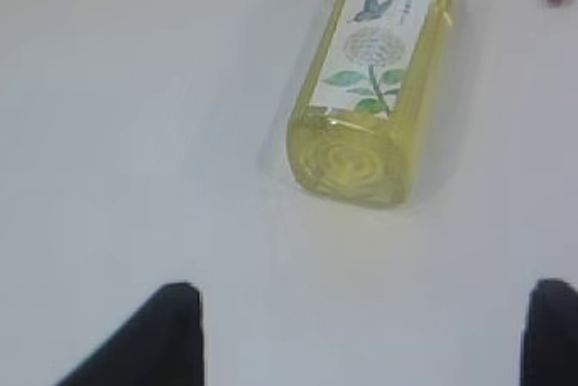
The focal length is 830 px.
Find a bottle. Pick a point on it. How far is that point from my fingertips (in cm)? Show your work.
Where the fingertips would meet: at (362, 338), depth ≈ 12.0 cm
Bottle: at (355, 131), depth ≈ 36.8 cm
Forward = object depth - fingertip depth = 36.8 - 12.0 = 24.8 cm
Right of the fingertips ≈ 0.2 cm
Down from the fingertips ≈ -2.6 cm
Straight-line distance = √(forward² + right² + down²) = √(24.8² + 0.2² + (-2.6)²) = 24.9 cm
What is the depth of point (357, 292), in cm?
38.3
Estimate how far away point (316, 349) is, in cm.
36.7
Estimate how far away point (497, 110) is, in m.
0.45
